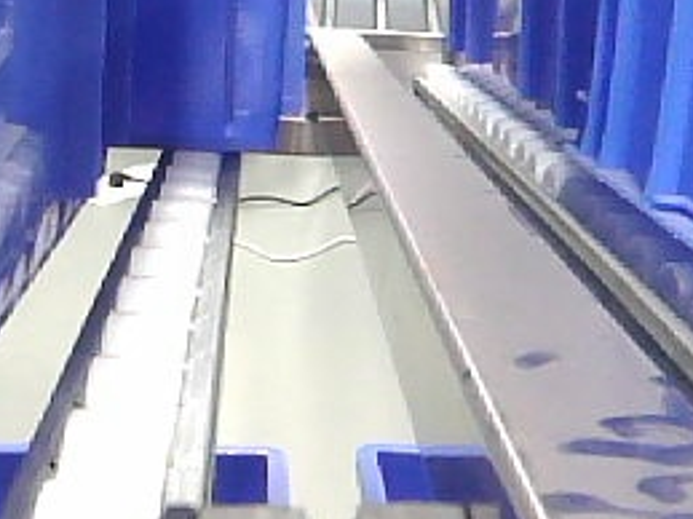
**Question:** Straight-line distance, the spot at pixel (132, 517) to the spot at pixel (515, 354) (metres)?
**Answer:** About 0.116 metres apart.

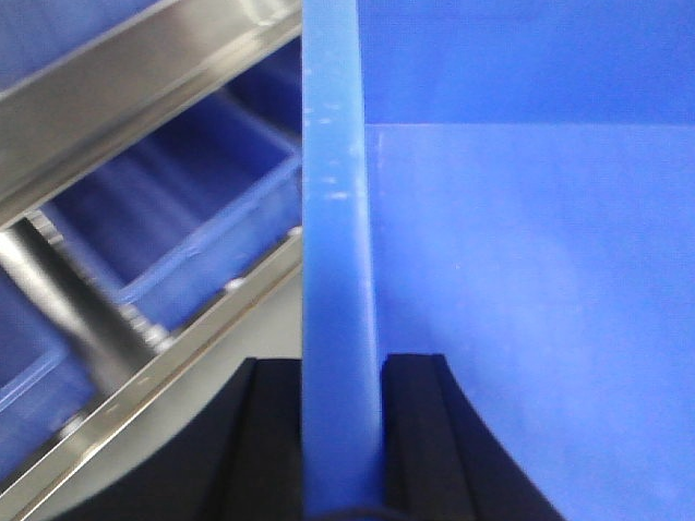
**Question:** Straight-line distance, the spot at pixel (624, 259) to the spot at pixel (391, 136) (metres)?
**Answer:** About 0.146 metres apart.

